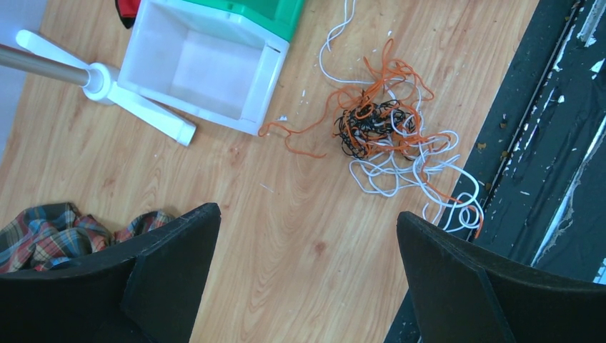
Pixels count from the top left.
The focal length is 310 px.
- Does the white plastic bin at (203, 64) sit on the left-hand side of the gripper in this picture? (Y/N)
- Y
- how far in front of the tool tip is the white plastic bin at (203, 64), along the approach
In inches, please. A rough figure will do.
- The along-axis distance from the fingertips to the white plastic bin at (203, 64) works out to 12 inches.
